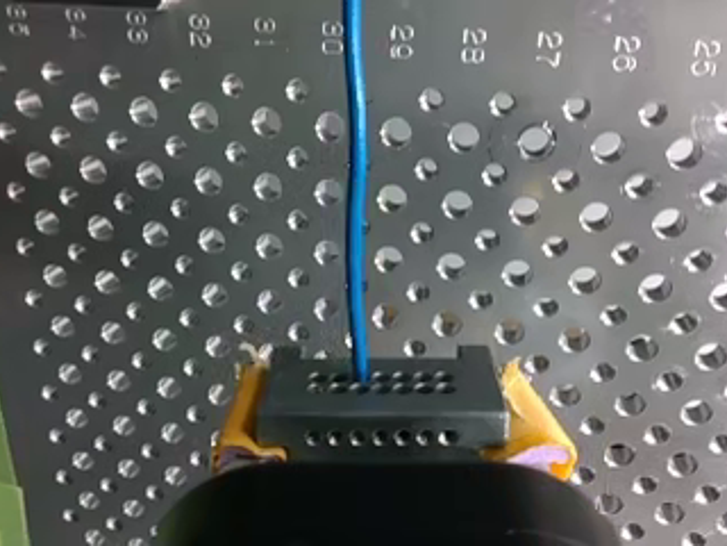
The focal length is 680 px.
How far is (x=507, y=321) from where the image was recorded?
217 millimetres

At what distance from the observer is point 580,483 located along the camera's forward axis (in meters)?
0.232

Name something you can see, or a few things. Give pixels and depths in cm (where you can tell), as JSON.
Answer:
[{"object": "blue cable", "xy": [355, 205]}, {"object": "counter", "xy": [623, 228], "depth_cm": 19.9}]

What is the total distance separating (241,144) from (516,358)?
11.1 centimetres

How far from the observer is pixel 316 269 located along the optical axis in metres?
0.224

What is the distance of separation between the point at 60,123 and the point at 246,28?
7.2 centimetres

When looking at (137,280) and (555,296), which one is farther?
(137,280)

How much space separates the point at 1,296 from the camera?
25.5cm

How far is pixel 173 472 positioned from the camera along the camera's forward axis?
271mm

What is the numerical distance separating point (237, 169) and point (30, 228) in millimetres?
82

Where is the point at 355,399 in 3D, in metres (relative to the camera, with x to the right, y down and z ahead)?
(-0.001, 0.020, 0.109)

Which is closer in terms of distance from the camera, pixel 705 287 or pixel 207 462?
pixel 705 287

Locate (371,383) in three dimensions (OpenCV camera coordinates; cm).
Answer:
(0.1, 1.8, 11.3)

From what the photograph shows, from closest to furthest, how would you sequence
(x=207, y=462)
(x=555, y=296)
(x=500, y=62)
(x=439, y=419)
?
1. (x=439, y=419)
2. (x=500, y=62)
3. (x=555, y=296)
4. (x=207, y=462)

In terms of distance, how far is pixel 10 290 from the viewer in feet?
0.828

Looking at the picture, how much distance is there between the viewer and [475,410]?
10.6cm

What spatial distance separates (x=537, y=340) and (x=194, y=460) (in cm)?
14.1

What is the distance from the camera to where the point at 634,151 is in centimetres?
19.1
